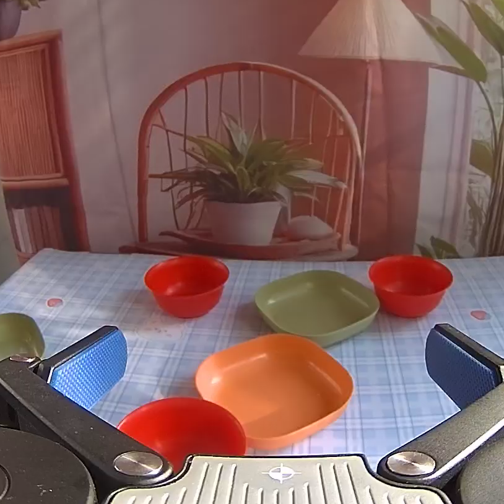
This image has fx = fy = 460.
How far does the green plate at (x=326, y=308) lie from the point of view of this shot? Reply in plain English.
Roughly 62.7 cm.

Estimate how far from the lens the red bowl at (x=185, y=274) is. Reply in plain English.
67.6 cm, roughly.

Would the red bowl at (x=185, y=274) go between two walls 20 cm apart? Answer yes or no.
yes

